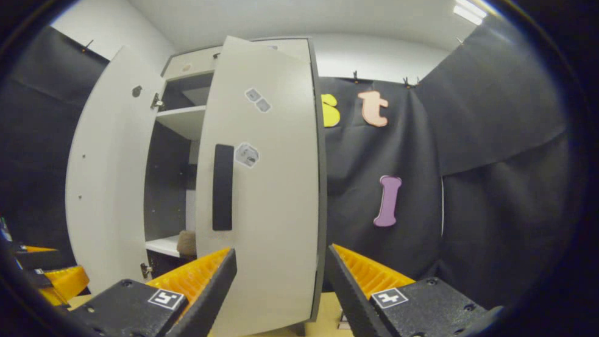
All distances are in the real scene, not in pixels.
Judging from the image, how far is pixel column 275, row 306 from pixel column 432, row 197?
Approx. 962 mm.

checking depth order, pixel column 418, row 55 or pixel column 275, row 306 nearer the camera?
Pixel column 275, row 306.

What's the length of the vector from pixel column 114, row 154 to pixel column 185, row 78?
Approx. 375 mm.

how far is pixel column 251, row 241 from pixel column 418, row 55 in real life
Approx. 2351 mm.

